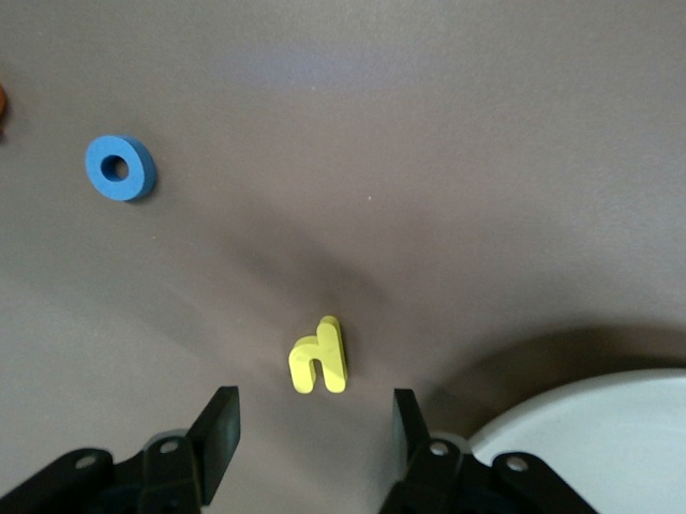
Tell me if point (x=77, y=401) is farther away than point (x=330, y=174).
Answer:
Yep.
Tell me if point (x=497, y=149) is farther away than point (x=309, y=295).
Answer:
Nope.
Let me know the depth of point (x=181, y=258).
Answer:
Approximately 177 millimetres.
